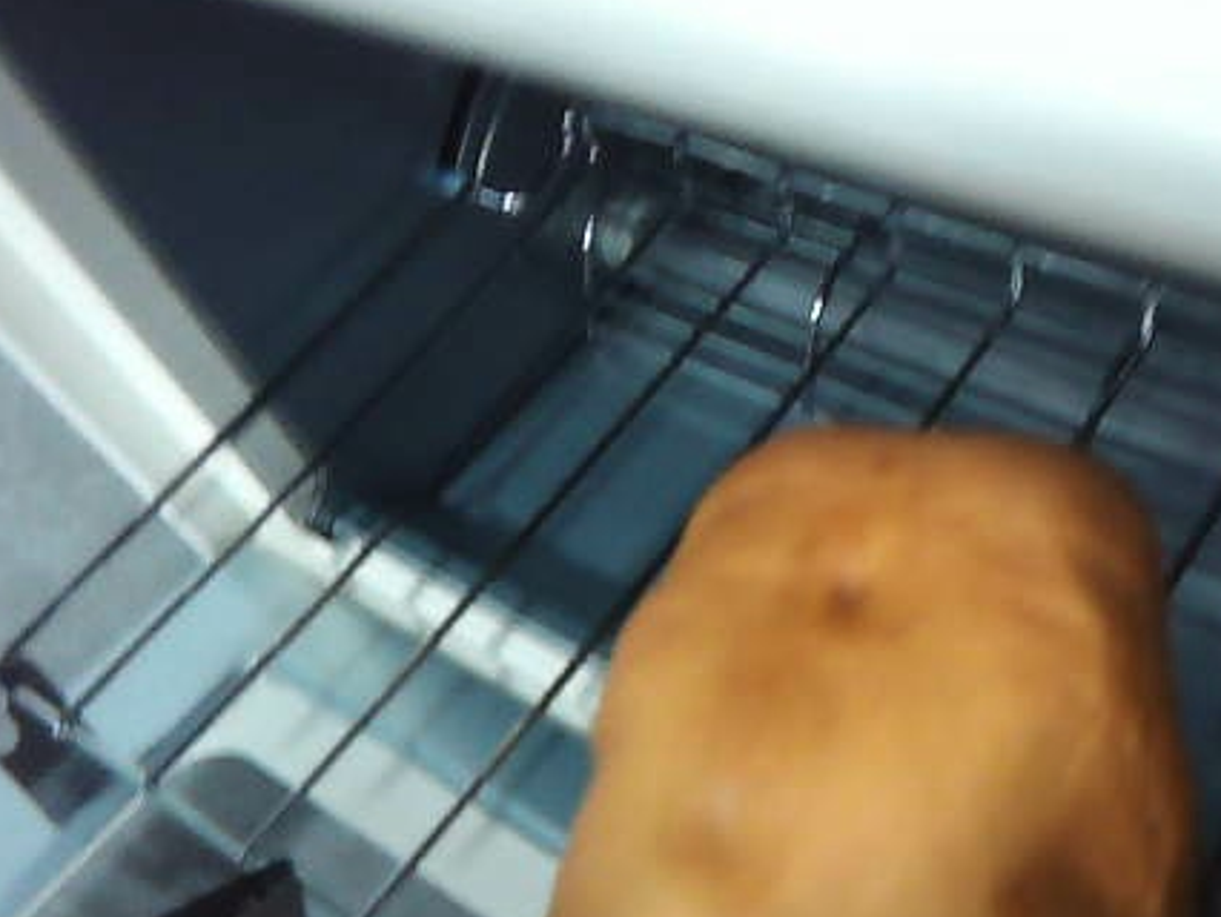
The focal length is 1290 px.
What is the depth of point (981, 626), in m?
0.117
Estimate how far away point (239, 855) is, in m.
0.251
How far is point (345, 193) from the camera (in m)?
0.240
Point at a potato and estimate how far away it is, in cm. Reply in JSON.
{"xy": [878, 826], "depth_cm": 11.2}
